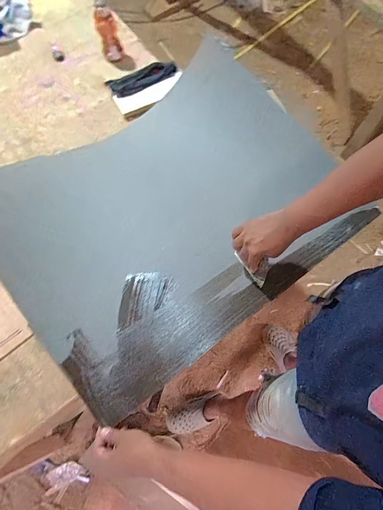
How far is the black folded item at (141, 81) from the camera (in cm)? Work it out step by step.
Opposite edges: (111, 91), (176, 65)
Physical size ≈ 19.8 cm
Size in the image = √((176 − 111)² + (91 − 65)²) = 70 px
Focal length ≈ 290 px
Depth = focal length × physical size ÷ size in the image = 290 × 19.8 ÷ 70 = 82.0 cm
